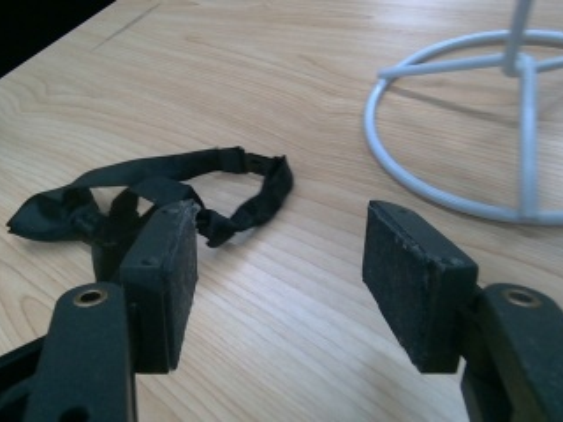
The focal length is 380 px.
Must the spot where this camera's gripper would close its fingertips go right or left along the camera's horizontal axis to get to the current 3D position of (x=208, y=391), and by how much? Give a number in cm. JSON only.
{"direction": "left", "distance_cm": 2.6}

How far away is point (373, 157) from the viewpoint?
19.2 centimetres

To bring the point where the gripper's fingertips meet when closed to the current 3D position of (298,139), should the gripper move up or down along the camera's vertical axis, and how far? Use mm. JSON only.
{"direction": "up", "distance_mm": 47}

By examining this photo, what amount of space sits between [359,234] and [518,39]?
10.2 centimetres

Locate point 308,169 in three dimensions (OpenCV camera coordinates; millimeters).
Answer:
(13, -21, 195)

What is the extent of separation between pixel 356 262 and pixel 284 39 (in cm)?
19.5

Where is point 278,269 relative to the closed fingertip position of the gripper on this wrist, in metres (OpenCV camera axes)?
(-0.001, 0.017, 0.050)

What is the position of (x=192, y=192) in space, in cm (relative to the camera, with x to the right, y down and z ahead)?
(-3.8, -0.8, 16.0)

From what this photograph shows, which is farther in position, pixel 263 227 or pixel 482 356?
pixel 263 227

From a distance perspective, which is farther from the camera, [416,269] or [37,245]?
[37,245]

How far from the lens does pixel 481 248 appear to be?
0.503 feet

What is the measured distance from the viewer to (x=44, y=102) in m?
0.302

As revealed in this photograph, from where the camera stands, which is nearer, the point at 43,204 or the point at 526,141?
the point at 526,141

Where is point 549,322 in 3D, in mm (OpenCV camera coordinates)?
(44, 18, 66)

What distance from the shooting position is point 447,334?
7.8 centimetres

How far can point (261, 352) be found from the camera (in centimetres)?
14.2

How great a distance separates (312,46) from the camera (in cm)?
26.8

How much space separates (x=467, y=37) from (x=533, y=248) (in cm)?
14.2

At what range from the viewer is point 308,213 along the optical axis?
17.8 cm

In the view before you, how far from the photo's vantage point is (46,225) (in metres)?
0.189

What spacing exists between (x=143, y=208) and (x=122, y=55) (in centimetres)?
22.6

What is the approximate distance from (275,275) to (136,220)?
0.064m

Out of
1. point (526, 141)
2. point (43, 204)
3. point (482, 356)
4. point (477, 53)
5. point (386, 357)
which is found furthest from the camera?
point (477, 53)

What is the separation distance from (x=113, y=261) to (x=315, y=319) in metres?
0.090

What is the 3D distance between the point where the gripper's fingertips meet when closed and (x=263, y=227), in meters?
0.066

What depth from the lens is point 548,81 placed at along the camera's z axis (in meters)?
0.202

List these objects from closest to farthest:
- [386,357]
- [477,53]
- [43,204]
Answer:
1. [386,357]
2. [43,204]
3. [477,53]
